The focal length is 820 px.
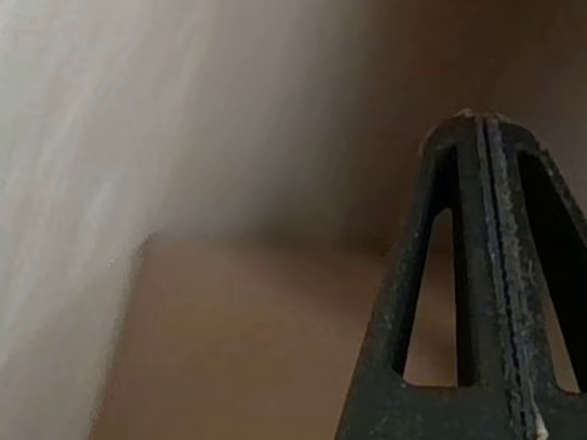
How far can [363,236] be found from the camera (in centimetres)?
22.3

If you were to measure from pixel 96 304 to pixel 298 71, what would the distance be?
0.067 meters

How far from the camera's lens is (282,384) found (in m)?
0.141

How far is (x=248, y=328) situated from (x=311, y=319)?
0.039 ft

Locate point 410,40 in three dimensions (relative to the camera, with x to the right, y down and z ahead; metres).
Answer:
(0.031, -0.048, 0.214)

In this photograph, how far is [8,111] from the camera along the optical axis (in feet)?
0.445

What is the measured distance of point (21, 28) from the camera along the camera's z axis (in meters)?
0.133

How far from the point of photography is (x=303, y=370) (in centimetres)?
14.0

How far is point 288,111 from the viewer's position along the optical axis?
18.7 cm

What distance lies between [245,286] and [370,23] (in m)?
0.081

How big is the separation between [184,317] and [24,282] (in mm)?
28

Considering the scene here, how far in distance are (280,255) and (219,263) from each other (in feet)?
0.067

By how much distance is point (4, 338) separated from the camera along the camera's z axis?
0.147 metres

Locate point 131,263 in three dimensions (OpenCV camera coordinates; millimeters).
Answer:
(-31, 8, 164)

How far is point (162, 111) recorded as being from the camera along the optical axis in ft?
0.524

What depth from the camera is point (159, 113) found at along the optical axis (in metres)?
0.160

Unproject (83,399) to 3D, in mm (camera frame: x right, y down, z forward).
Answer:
(-39, 34, 165)
